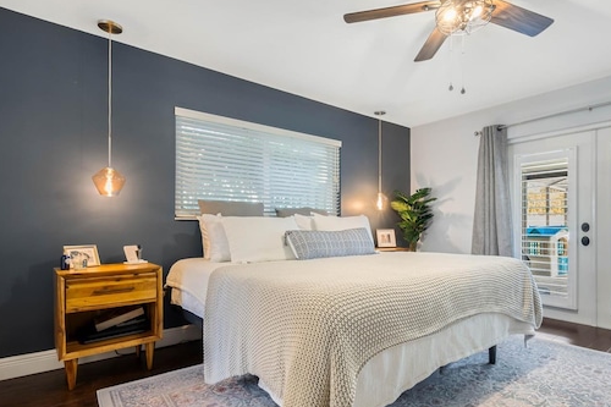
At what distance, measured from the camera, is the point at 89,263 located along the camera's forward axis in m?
2.62

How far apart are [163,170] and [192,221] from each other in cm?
52

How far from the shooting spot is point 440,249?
187 inches

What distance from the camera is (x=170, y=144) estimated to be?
3.18 m

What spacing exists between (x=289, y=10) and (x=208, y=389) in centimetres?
262

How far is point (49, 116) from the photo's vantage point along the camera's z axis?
106 inches

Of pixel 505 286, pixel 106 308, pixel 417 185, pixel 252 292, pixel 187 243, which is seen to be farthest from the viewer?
pixel 417 185

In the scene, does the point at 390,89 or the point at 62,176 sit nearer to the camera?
the point at 62,176

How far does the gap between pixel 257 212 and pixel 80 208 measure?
56.0 inches

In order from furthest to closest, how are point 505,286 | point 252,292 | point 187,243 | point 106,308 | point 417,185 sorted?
point 417,185
point 187,243
point 106,308
point 505,286
point 252,292

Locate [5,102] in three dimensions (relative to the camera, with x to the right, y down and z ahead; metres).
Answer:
(-2.08, -0.70, 2.59)

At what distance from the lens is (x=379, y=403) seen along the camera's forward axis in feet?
4.73

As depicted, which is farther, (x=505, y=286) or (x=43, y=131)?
(x=43, y=131)

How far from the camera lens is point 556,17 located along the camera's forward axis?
234cm

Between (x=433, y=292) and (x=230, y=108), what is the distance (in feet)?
8.92

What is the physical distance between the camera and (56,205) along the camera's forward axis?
269 centimetres

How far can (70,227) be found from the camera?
108 inches

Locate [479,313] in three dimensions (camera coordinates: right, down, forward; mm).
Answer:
(1079, 680, 1967)

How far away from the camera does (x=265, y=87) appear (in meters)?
3.78

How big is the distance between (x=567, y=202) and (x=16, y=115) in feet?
16.6

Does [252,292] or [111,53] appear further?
[111,53]

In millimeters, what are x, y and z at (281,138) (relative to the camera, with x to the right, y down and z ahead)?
(-250, -725, 3878)

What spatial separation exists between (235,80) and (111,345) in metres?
2.59
